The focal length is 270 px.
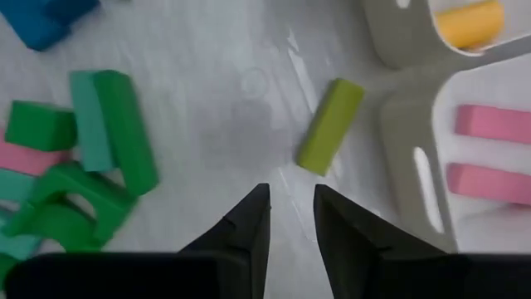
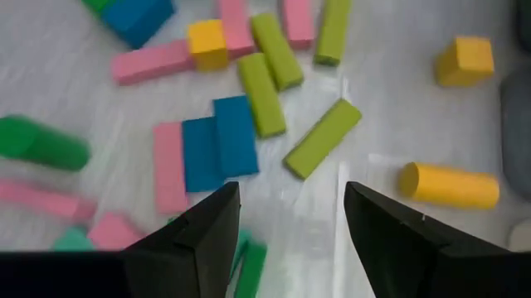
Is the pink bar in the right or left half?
left

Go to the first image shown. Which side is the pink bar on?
right

